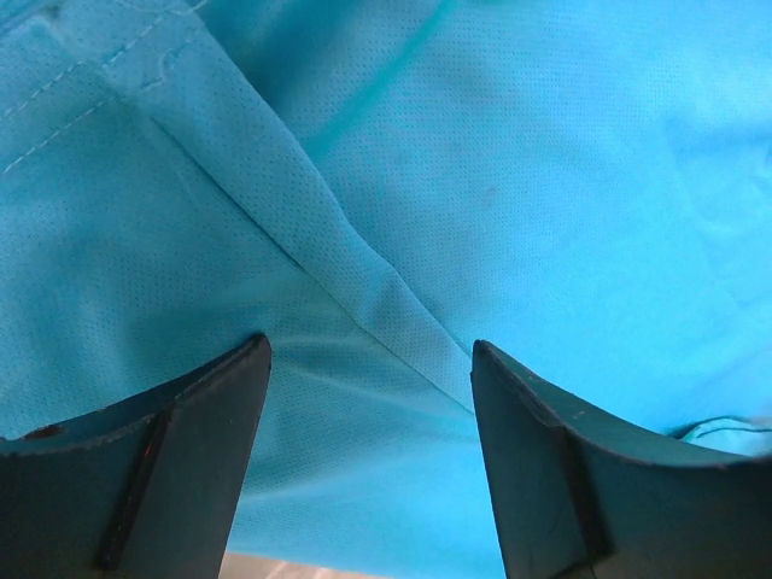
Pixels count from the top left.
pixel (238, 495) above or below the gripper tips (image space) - below
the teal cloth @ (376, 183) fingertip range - 5 cm
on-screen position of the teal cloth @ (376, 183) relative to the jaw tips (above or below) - above
